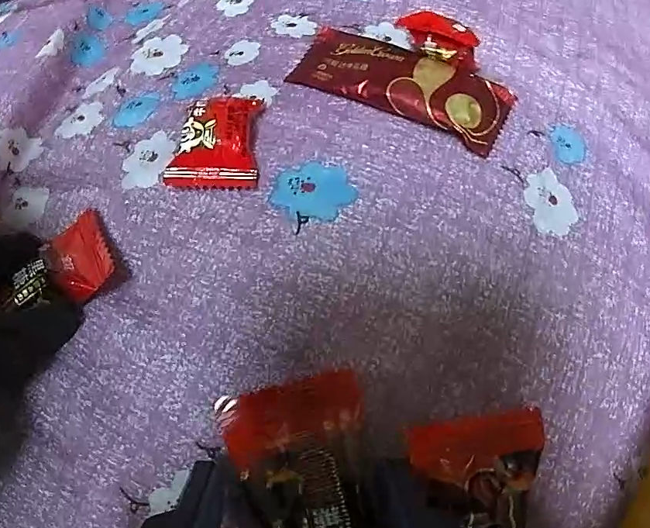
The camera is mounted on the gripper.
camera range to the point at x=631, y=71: 7 inches
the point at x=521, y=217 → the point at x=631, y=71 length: 5 inches
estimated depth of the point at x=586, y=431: 5 inches
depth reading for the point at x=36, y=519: 4 inches
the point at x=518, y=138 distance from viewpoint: 7 inches
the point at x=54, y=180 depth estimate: 7 inches
